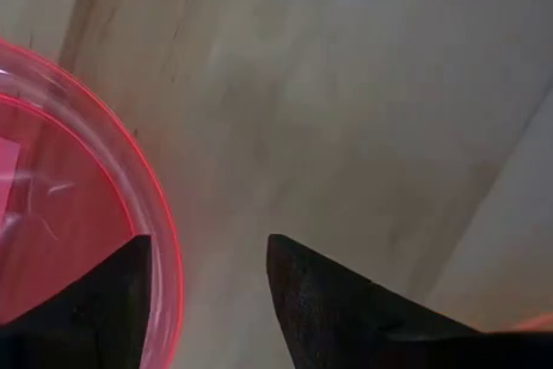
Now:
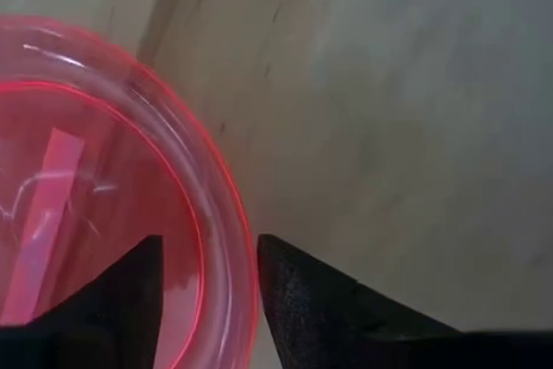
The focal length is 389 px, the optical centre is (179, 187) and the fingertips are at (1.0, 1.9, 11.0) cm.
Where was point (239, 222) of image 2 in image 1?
[164, 216]
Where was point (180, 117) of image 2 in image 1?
[105, 121]
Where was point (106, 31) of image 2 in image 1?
[29, 42]
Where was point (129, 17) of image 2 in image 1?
[49, 28]
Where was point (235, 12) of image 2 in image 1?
[143, 26]
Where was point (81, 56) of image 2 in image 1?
[8, 66]
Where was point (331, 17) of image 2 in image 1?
[223, 32]
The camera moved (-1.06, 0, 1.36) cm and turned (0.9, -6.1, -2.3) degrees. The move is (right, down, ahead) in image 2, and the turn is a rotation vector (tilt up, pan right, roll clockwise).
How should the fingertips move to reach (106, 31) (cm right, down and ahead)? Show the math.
Match in image 1: (29, 42)
Lens distortion: small
With the camera's turn undone = (29, 42) rotated by (-0.9, 6.1, 2.3) degrees = (81, 49)
Parallax in x = 81 - 106 = -25 px
Pixels from centre = 81 - 179 = -98 px
Depth = (focal length × move right - pixels from centre × move ahead) / parallax = (389 × (-1.06) - (-98) × 1.36) / (-25) = (-412.34 - (-133.28)) / (-25) = -279.06 / (-25) = 11.2 cm
Right of the camera = (x - centre x) × depth / focal length = (106 - 179) × 11.2 / 389 = -2.1 cm
Down from the camera = (y - centre y) × depth / focal length = (31 - 187) × 11.2 / 389 = -4.5 cm
Offset = (right, down, depth) - fingertips = (-2.1, -4.5, 11.2) - (1.0, 1.9, 11.0) = (-3.1, -6.4, 0.2) cm
If I closed now, would that point be between the fingertips? no
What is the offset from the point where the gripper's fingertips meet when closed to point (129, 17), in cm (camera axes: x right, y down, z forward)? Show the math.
Match in image 1: (49, 28)
Lens distortion: small
With the camera's turn undone = (49, 28) rotated by (-0.9, 6.1, 2.3) degrees = (100, 35)
Parallax in x = 100 - 129 = -29 px
Pixels from centre = 100 - 179 = -79 px
Depth = (focal length × move right - pixels from centre × move ahead) / parallax = (389 × (-1.06) - (-79) × 1.36) / (-29) = (-412.34 - (-107.44)) / (-29) = -304.9 / (-29) = 10.5 cm
Right of the camera = (x - centre x) × depth / focal length = (129 - 179) × 10.5 / 389 = -1.3 cm
Down from the camera = (y - centre y) × depth / focal length = (17 - 187) × 10.5 / 389 = -4.6 cm
Offset = (right, down, depth) - fingertips = (-1.3, -4.6, 10.5) - (1.0, 1.9, 11.0) = (-2.3, -6.5, -0.5) cm
If I closed now, would that point be between the fingertips? no
